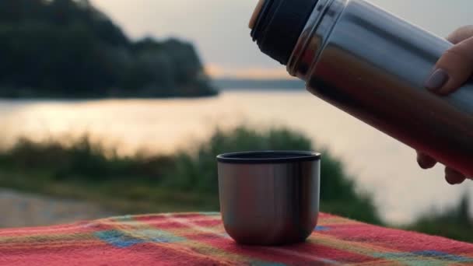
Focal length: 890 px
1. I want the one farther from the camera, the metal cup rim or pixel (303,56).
The metal cup rim
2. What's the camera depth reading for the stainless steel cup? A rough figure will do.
Approx. 0.60 m
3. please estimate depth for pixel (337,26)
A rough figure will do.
Approx. 0.56 m
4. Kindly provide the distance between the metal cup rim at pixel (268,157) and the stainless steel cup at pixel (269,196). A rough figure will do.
Approx. 0.07 m
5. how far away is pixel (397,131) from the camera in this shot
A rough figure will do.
Approx. 0.56 m
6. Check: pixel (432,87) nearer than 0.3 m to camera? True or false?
False
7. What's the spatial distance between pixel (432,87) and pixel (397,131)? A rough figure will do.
Approx. 0.04 m
